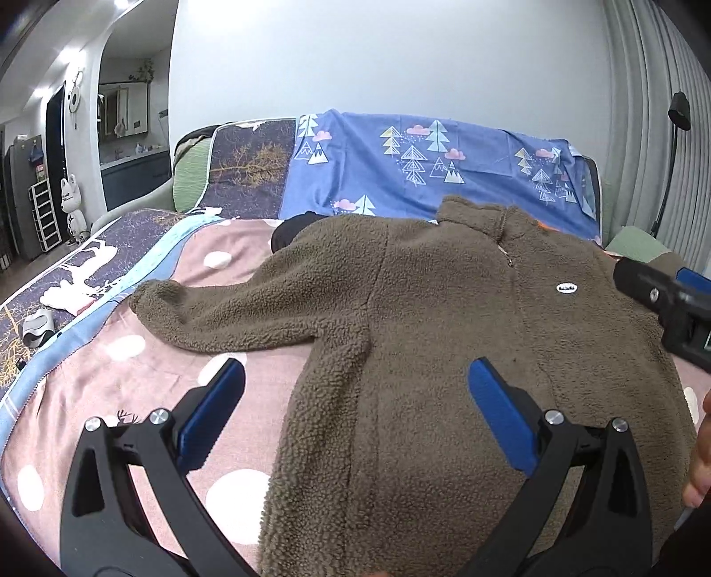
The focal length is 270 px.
(1) For the spot at pixel <314, 377> and the spot at pixel <335, 430>, whose distance to the camera is larger?
Solution: The spot at pixel <314, 377>
(2) Tell me the distance between the spot at pixel <245, 161> and the spot at pixel <277, 80>.
Solution: Approx. 48.6 cm
(3) Looking at this photo, what's the depth of the spot at pixel <351, 65>?
Solution: Approx. 98.9 cm
(4) What depth does the camera see the spot at pixel <277, 80> at?
Solution: Approx. 105.9 cm
